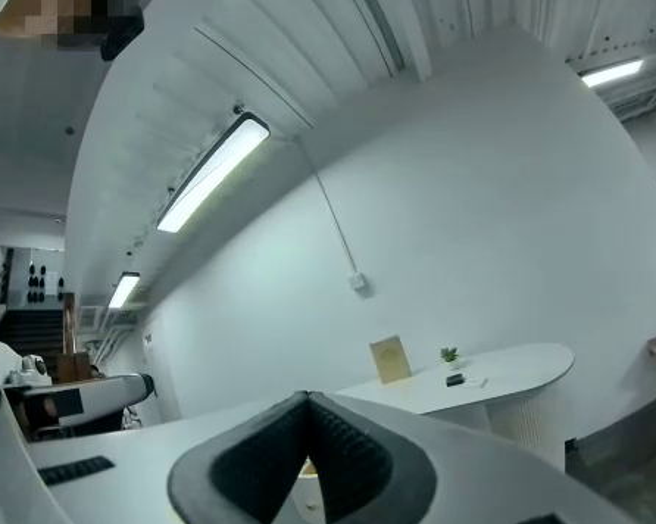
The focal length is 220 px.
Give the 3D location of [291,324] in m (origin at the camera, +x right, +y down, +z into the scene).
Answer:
(-0.266, 0.464, 1.592)

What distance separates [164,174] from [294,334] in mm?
1720

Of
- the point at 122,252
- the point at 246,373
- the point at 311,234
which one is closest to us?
the point at 311,234

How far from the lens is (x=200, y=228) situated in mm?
2381

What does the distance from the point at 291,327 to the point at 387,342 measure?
2.487ft

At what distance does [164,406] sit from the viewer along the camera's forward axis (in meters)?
2.729

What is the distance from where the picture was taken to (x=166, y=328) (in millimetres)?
2702

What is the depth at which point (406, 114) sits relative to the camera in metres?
1.352

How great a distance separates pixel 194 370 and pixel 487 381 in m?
2.860

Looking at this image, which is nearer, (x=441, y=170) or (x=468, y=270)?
(x=468, y=270)

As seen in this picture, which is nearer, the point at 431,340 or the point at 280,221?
the point at 431,340

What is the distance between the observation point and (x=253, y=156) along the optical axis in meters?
1.794

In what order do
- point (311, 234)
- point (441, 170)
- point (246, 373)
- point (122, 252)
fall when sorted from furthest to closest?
point (122, 252), point (246, 373), point (311, 234), point (441, 170)

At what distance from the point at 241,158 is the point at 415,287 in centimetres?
132.0

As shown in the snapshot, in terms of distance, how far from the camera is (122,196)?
1.515 m

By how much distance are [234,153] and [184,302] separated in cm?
208.0

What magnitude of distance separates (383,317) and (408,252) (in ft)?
1.328

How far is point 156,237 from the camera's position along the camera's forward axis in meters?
2.190

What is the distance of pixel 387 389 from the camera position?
978mm

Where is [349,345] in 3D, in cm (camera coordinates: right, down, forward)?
(14.1, 52.8, 135.5)

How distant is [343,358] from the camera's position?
1364 mm

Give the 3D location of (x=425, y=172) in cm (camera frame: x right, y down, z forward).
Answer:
(58.4, -53.7, 125.9)

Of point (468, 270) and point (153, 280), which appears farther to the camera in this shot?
point (153, 280)
